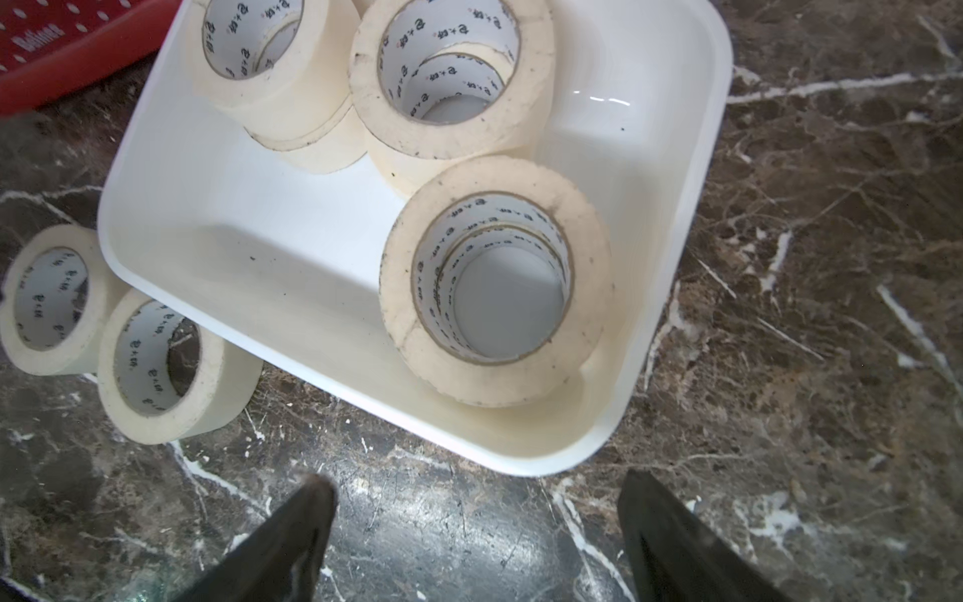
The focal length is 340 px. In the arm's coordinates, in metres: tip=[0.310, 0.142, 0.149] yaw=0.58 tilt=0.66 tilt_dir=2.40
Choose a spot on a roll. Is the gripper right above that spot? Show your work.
Roll: at (499, 201)
Where the gripper would land: (508, 438)
Gap right in the image ≈ -0.003 m
Gap up in the image ≈ 0.111 m
Image right, in the arm's axes = (cos(yaw), sin(yaw)) = (cos(0.58), sin(0.58)) = (0.836, 0.548)
Image up, in the arm's axes = (-sin(yaw), cos(yaw)) = (-0.548, 0.836)
Move = gap right × image right + gap up × image up = -0.003 × (0.836, 0.548) + 0.111 × (-0.548, 0.836) = (-0.063, 0.091) m
New position = tip + move = (0.310, 0.142) + (-0.063, 0.091) = (0.247, 0.233) m
Distance to move = √((-0.063)² + 0.091²) = 0.111 m
Lined up (within 0.02 m)? 0.111 ≥ 0.02, so no
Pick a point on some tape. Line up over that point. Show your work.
Tape: at (158, 417)
Where the gripper would land: (508, 438)
Gap right in the image ≈ -0.254 m
Gap up in the image ≈ -0.005 m, ignoring height (the point only appears above the landing spot because of the viewpoint)
Image right, in the arm's axes = (cos(yaw), sin(yaw)) = (cos(0.58), sin(0.58)) = (0.836, 0.548)
Image up, in the arm's axes = (-sin(yaw), cos(yaw)) = (-0.548, 0.836)
Move = gap right × image right + gap up × image up = -0.254 × (0.836, 0.548) + (-0.005) × (-0.548, 0.836) = (-0.210, -0.143) m
New position = tip + move = (0.310, 0.142) + (-0.210, -0.143) = (0.100, -0.001) m
Distance to move = √((-0.210)² + (-0.143)²) = 0.254 m
Lined up before moving (within 0.02 m)? 0.254 ≥ 0.02, so no
